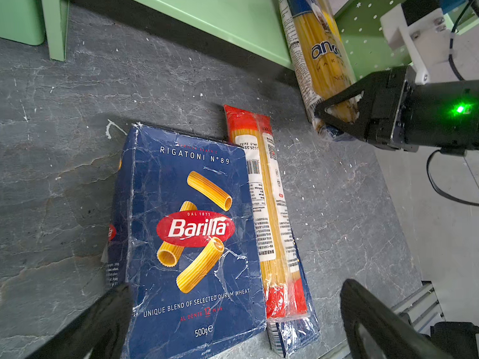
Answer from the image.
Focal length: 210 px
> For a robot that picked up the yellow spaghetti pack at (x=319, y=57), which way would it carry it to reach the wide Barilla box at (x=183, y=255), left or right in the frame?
left
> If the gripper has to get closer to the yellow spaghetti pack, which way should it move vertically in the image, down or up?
up
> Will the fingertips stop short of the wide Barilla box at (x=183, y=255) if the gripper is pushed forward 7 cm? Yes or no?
Yes.
